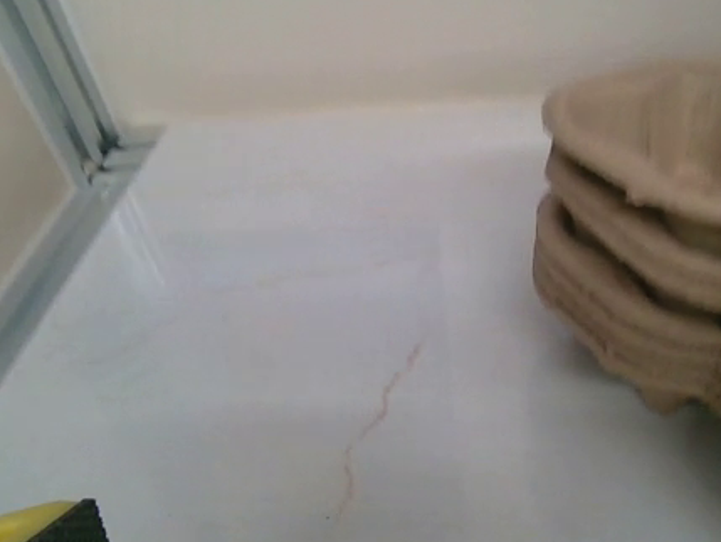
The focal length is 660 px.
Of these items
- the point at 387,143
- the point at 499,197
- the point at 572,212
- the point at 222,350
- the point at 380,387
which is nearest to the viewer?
the point at 572,212

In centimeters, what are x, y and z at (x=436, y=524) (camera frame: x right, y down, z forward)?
(2.8, 9.5, 24.4)

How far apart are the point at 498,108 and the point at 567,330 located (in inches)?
8.42

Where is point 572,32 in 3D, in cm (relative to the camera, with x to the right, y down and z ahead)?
(14.7, -16.5, 44.9)

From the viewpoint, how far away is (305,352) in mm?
320

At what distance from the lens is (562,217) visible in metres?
0.242

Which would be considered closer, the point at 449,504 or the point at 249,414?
the point at 449,504

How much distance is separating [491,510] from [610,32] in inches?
13.68

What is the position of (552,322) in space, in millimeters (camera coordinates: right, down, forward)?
(91, 24, 308)

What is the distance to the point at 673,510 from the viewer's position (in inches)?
9.11

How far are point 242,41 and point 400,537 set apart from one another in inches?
14.71

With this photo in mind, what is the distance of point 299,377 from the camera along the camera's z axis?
30.8 centimetres

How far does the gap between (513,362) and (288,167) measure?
22.0 cm

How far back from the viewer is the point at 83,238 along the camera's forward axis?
43.3 cm

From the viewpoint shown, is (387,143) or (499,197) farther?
(387,143)

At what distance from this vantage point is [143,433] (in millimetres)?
299

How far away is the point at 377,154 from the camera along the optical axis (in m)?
0.443

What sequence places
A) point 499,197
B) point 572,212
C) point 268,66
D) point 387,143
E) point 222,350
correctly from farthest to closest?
point 268,66
point 387,143
point 499,197
point 222,350
point 572,212

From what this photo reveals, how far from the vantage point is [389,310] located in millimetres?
331

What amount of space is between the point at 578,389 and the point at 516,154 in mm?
189

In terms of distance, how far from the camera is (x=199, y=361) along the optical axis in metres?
0.326

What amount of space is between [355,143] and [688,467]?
29.7 centimetres

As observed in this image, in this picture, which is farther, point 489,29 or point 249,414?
point 489,29
